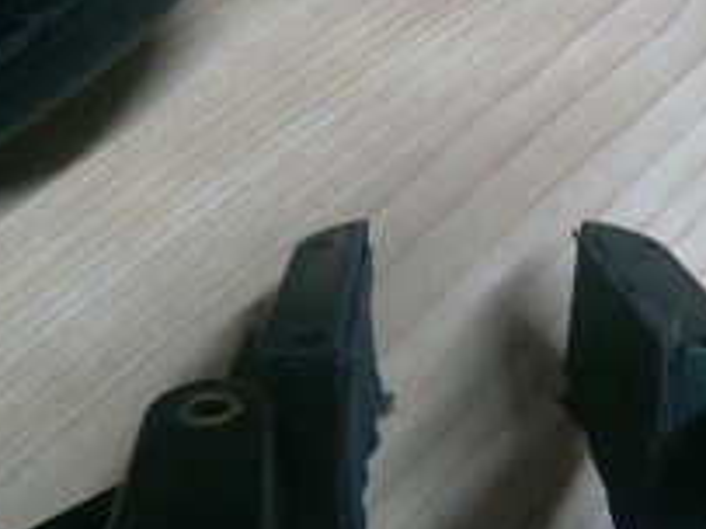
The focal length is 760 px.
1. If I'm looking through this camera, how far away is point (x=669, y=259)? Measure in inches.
~3 inches.
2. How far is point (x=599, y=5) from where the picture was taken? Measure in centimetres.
~14 centimetres.
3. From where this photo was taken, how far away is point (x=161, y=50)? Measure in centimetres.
~14 centimetres.
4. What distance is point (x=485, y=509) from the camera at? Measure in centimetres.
~10 centimetres.
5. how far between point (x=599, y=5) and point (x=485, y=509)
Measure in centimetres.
~9 centimetres.
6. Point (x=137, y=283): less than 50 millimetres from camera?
No.
